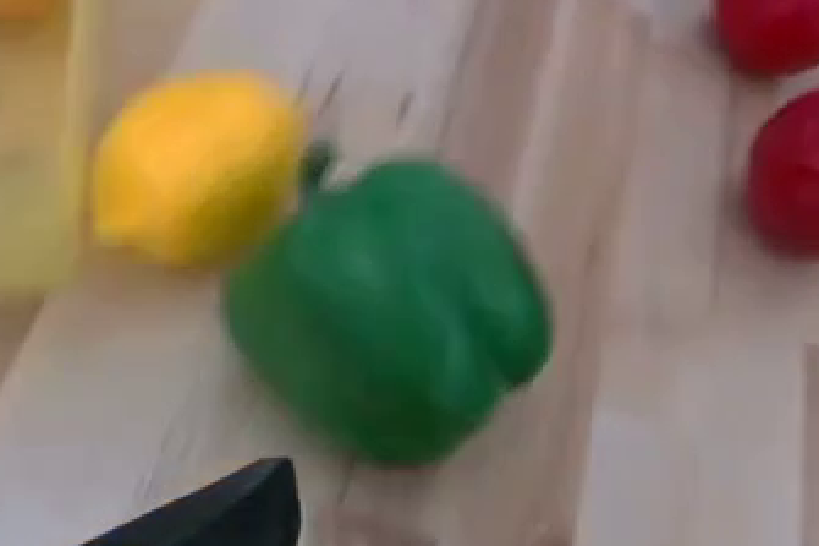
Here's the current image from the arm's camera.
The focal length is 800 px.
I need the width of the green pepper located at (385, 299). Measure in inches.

Around 2.9 inches

